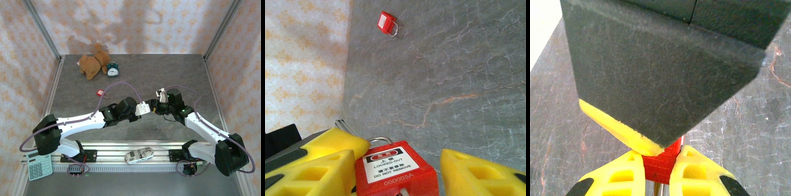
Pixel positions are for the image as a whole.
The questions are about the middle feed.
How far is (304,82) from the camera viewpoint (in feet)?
2.14

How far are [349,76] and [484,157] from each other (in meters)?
0.53

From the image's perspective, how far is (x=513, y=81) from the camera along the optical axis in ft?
0.55

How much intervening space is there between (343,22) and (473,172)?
76.8 centimetres

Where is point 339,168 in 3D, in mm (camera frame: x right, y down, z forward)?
(-25, 31, 69)

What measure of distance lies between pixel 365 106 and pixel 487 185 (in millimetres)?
438

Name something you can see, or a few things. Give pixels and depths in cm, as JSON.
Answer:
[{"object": "red padlock", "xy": [395, 173], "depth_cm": 8.2}]

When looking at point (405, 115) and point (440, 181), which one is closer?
point (440, 181)

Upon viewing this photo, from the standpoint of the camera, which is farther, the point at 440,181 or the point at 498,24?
the point at 440,181

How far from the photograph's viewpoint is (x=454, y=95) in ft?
0.74

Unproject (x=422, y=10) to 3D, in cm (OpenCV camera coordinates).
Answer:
(4.6, -15.7, 28.9)

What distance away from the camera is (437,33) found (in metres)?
0.26

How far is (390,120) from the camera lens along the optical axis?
0.36 m

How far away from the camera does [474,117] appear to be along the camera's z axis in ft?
0.65

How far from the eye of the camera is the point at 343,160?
75 mm

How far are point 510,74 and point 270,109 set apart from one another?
74.9cm

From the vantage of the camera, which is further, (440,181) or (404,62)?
(404,62)

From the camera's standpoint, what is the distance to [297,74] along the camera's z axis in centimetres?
63.3
